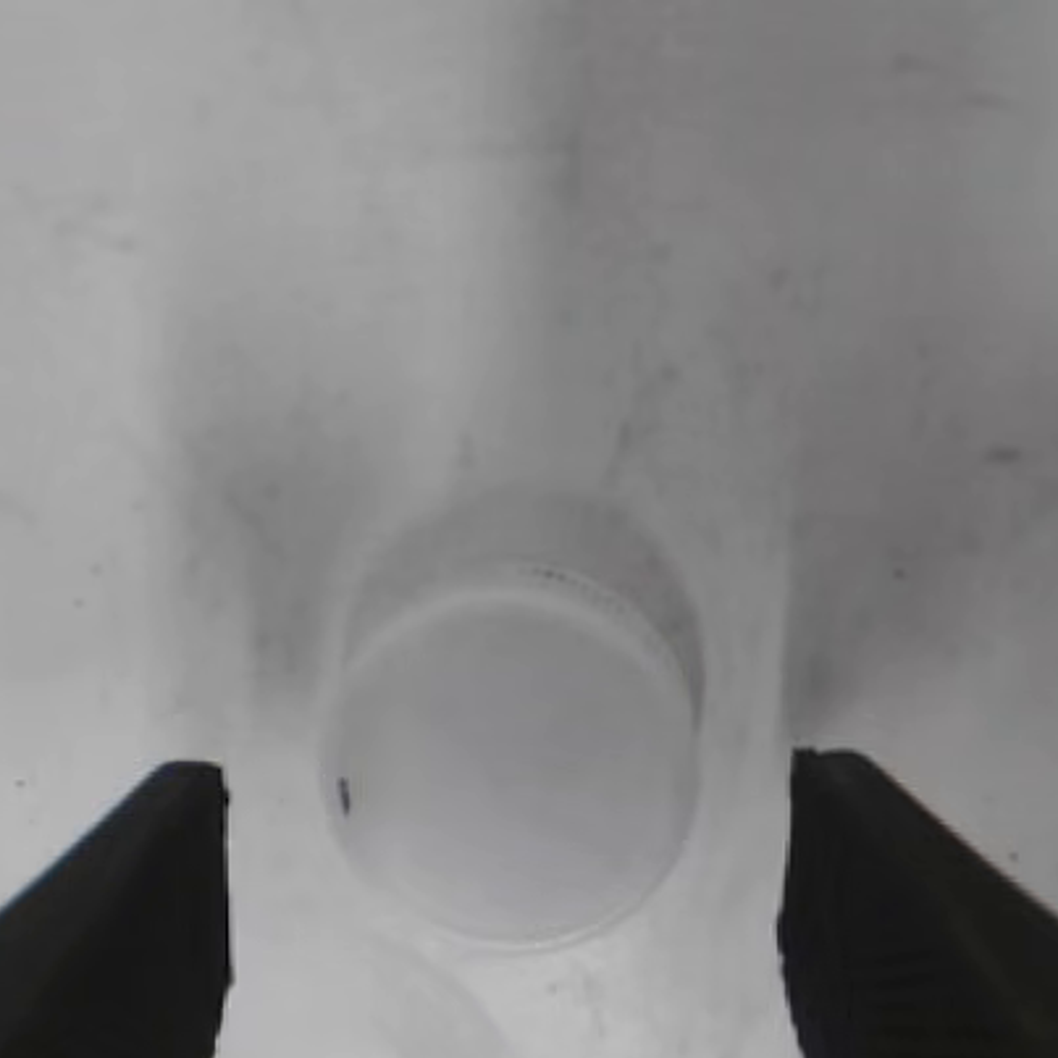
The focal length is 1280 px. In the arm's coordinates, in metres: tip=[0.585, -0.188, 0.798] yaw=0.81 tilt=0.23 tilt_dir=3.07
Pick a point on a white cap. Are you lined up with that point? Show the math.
White cap: pixel (507, 765)
Spot straight below the gripper: (530, 774)
Error right in the picture ≈ -0.003 m
Error up in the picture ≈ 0.000 m
Picture right, in the arm's axes = (cos(yaw), sin(yaw)) = (cos(0.81), sin(0.81)) = (0.689, 0.724)
Picture up, in the arm's axes = (-sin(yaw), cos(yaw)) = (-0.724, 0.689)
Move = error right · picture right + error up · picture up = -0.003 · (0.689, 0.724) + 0.000 · (-0.724, 0.689) = (-0.002, -0.002) m
New position = tip + move = (0.585, -0.188) + (-0.002, -0.002) = (0.583, -0.190) m
Length of the move = √((-0.002)² + (-0.002)²) = 0.003 m
Lined up (within 0.02 m)? 0.003 < 0.02, so yes
